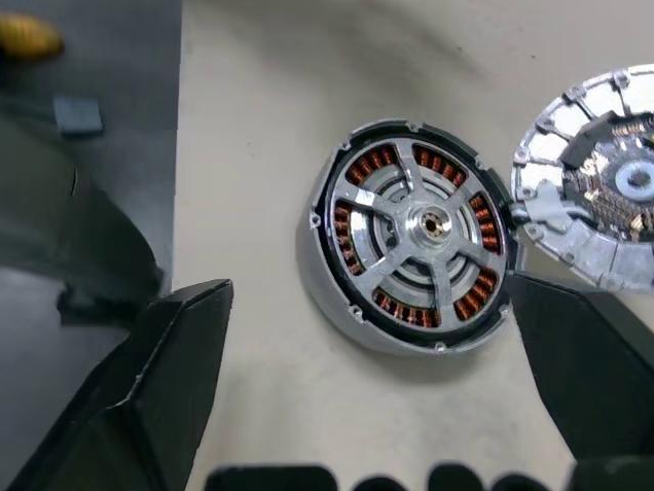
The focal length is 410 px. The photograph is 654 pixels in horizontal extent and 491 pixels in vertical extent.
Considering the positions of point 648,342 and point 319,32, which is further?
point 319,32

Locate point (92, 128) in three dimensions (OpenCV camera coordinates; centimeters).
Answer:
(-46.6, -23.3, 79.0)

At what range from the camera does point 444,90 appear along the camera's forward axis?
0.762 ft

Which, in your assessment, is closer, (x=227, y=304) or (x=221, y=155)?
(x=227, y=304)

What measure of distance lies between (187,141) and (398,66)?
0.12 metres

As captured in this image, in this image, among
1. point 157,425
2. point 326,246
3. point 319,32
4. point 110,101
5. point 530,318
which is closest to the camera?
point 157,425

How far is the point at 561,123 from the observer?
0.569 feet

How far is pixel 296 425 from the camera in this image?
6.11 inches

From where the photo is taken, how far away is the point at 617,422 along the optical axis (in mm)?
67

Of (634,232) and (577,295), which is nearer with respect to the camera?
(577,295)

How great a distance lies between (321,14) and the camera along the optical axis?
0.708 feet

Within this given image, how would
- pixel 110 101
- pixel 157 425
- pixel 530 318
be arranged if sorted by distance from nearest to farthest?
pixel 157 425 → pixel 530 318 → pixel 110 101

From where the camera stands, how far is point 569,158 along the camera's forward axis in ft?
0.56

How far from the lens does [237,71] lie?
0.626 feet

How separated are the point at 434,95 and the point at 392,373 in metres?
0.15

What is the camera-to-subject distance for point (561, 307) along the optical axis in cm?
8.2

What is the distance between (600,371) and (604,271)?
0.372 feet

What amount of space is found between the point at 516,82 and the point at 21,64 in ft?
3.09

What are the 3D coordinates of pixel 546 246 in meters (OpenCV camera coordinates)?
(0.093, 0.000, 0.171)

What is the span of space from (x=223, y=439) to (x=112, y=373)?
0.10 meters

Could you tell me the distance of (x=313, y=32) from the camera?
211mm

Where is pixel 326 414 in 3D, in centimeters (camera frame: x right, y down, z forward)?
(0.0, 6.7, 16.1)

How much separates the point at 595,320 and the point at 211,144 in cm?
15.5
